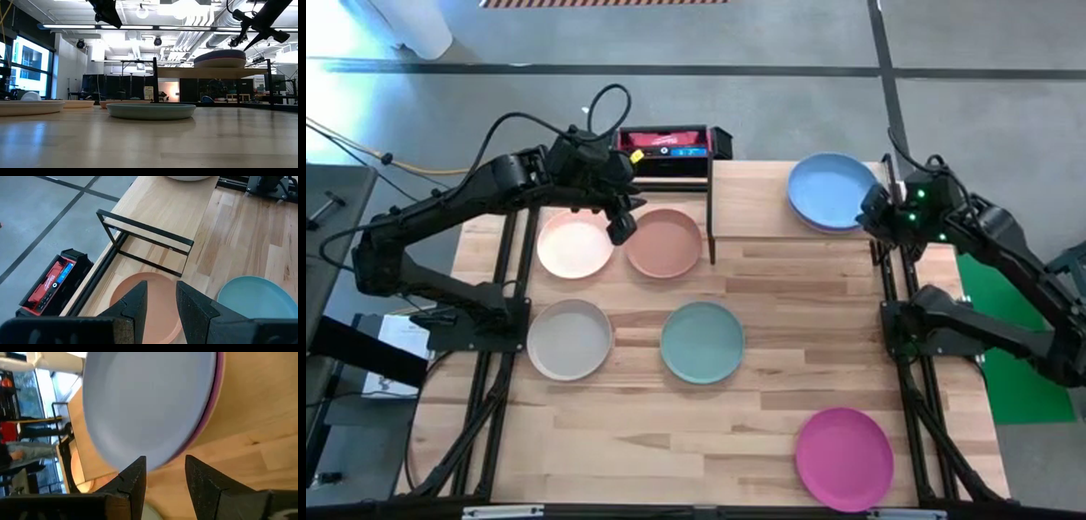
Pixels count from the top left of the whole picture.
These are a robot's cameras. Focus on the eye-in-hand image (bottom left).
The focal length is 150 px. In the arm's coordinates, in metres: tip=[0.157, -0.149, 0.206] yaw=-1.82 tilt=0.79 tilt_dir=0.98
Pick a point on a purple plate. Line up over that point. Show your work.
Purple plate: pixel (215, 396)
Where the gripper would land: (242, 436)
Offset right in the image ≈ 0.021 m (measured in the arm's xy plane; from this camera angle, the point appears left of the landing spot)
Offset up in the image ≈ 0.048 m
Image right, in the arm's axes = (cos(yaw), sin(yaw)) = (cos(-1.82), sin(-1.82)) = (-0.247, -0.969)
Image up, in the arm's axes = (-sin(yaw), cos(yaw)) = (0.969, -0.247)
Move = offset right × image right + offset up × image up = 0.021 × (-0.247, -0.969) + 0.048 × (0.969, -0.247) = (0.041, -0.032) m
Goal = tip + move = (0.157, -0.149) + (0.041, -0.032) = (0.198, -0.181) m
Length of the move = √(0.041² + (-0.032)²) = 0.052 m
Lined up to begin with (within 0.02 m)? 0.052 ≥ 0.02, so no
